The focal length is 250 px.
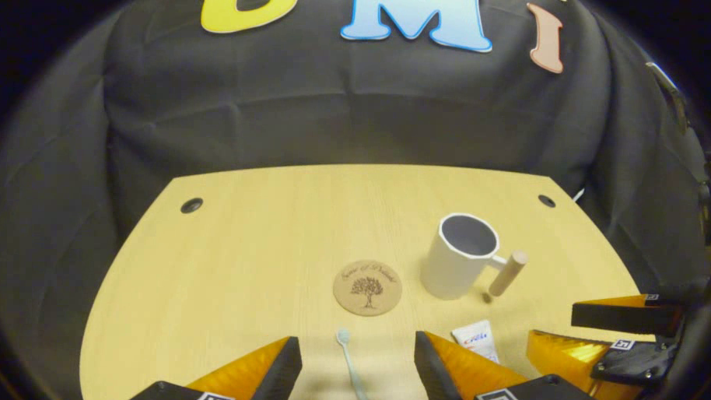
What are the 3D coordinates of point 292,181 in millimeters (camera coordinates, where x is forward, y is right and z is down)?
(546, -140, -49)

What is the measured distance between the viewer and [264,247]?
37.2 cm

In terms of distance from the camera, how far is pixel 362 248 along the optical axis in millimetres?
379

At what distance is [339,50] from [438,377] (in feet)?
2.078

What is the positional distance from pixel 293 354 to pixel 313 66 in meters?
0.607

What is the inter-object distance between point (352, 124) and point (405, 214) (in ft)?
0.987

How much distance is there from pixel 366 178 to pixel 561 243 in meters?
0.484

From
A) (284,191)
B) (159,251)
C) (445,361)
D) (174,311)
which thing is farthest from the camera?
(284,191)

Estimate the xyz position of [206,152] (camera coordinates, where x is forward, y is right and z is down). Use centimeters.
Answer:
(62.4, -42.8, -17.5)

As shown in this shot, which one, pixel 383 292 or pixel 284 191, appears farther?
pixel 284 191

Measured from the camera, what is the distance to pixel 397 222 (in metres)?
0.436

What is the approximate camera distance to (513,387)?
5.2 centimetres

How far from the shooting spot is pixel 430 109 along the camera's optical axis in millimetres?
570

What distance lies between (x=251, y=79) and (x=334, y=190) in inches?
15.07

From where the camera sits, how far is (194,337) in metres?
0.226

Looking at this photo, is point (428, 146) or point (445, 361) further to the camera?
point (428, 146)

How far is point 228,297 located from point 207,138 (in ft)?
1.740

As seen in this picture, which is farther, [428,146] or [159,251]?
[428,146]

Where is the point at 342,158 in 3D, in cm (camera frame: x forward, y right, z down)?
(65.4, -3.4, -12.7)

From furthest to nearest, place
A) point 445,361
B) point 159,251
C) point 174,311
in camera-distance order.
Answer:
point 159,251 → point 174,311 → point 445,361

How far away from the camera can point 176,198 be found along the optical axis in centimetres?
49.7

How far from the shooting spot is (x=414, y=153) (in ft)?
2.122

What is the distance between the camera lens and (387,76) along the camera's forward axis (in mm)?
525
